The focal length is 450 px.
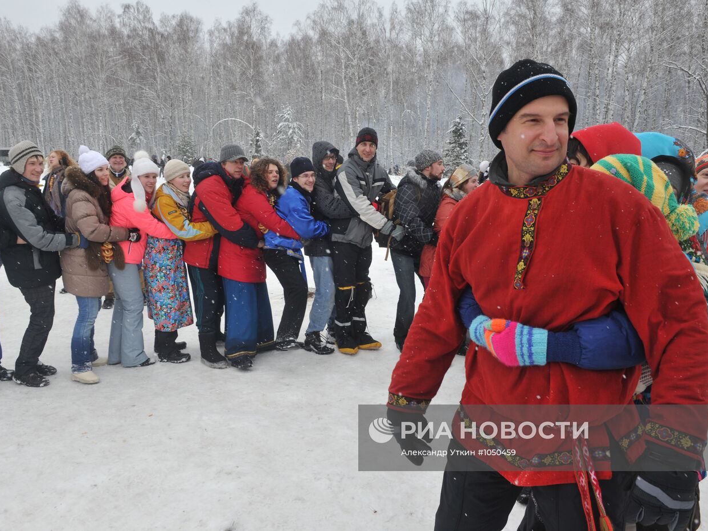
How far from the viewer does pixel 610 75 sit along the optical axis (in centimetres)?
1935

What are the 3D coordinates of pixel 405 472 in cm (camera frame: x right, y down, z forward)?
(31, 124, 269)

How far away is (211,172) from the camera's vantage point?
403cm

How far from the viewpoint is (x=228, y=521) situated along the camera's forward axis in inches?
88.8

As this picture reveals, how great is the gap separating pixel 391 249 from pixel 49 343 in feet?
12.3

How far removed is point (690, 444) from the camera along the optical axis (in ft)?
3.63

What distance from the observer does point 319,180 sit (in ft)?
15.0

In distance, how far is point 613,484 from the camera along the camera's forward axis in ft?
4.23

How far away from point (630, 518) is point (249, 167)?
3934 mm

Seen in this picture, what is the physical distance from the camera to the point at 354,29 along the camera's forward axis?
988 inches

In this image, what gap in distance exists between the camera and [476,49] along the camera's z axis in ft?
68.5

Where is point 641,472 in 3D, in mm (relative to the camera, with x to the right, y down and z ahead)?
(767, 552, 1190)

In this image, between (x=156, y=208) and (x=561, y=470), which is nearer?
(x=561, y=470)

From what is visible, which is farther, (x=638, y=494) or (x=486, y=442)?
(x=486, y=442)

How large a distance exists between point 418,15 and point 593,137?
2625cm

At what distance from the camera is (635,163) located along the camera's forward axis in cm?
148

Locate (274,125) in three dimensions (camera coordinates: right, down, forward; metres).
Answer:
(-6.27, -11.00, 35.37)

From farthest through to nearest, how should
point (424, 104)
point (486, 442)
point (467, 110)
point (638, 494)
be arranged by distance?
point (424, 104), point (467, 110), point (486, 442), point (638, 494)

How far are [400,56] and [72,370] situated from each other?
94.1ft

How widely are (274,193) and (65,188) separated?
1.80m

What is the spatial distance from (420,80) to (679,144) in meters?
32.4

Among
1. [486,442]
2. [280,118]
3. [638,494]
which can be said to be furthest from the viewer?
[280,118]
